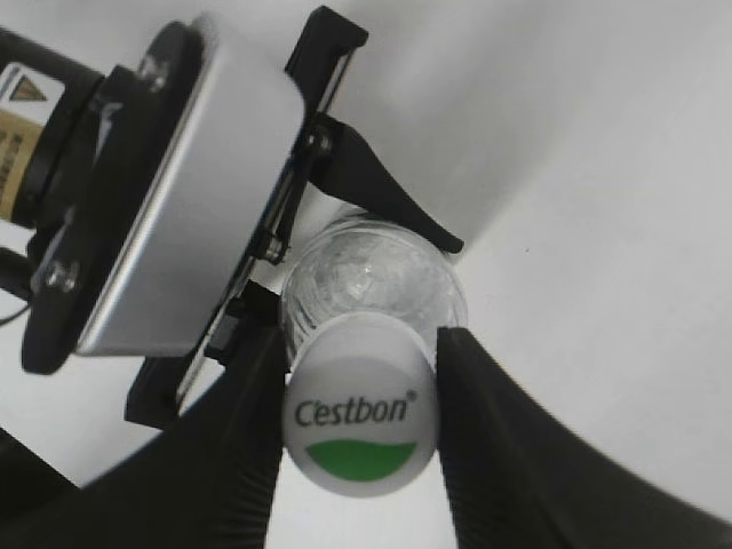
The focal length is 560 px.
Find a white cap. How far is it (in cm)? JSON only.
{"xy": [361, 414], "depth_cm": 10.3}
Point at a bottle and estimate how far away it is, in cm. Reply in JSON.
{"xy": [341, 386], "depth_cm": 10.3}
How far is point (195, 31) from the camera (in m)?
0.110
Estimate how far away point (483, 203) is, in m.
0.273
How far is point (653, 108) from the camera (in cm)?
26.1
